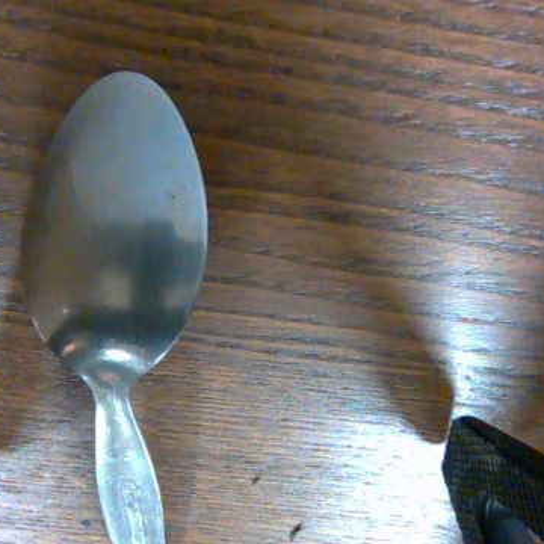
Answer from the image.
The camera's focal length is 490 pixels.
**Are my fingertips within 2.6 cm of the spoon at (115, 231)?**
no

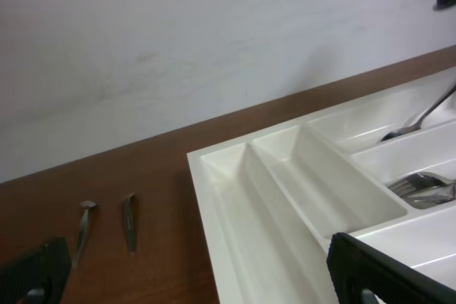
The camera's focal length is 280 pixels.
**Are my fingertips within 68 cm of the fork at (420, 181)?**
yes

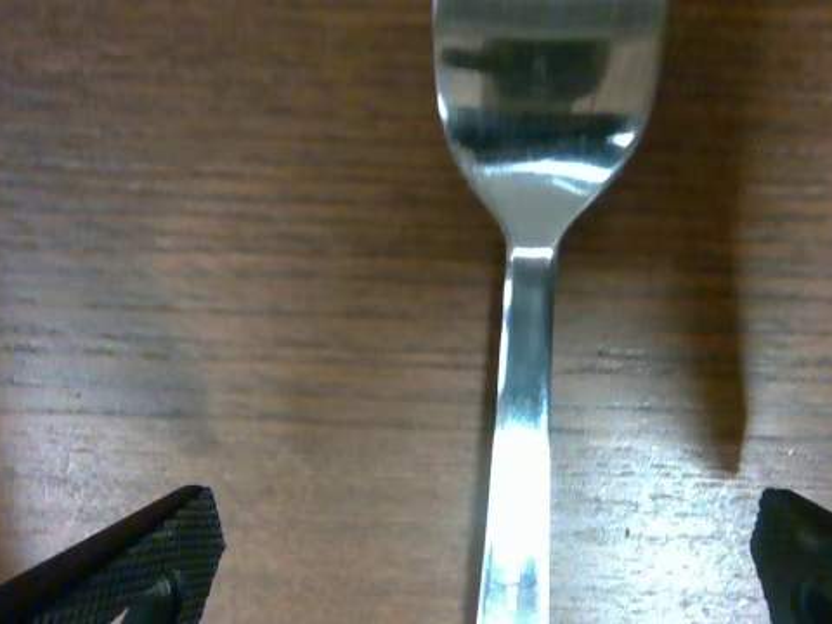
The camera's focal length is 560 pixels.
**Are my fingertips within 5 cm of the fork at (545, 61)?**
no

